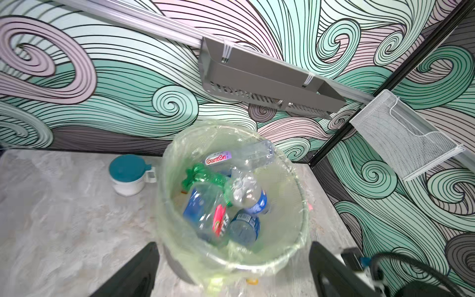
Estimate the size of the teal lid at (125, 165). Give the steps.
Physical size ~ 8.1 cm
Edges: (118, 156), (138, 179)
Size in the image = sqrt((138 - 118)**2 + (179 - 156)**2) = 30 px
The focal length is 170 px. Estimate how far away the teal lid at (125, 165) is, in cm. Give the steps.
Depth = focal length * physical size / size in the image = 170 * 8.1 / 30 = 45.9 cm
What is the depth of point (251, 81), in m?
0.34
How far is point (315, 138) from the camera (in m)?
0.80
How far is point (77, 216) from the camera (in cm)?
40.7
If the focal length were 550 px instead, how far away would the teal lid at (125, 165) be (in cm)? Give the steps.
Depth = focal length * physical size / size in the image = 550 * 8.1 / 30 = 148.5 cm
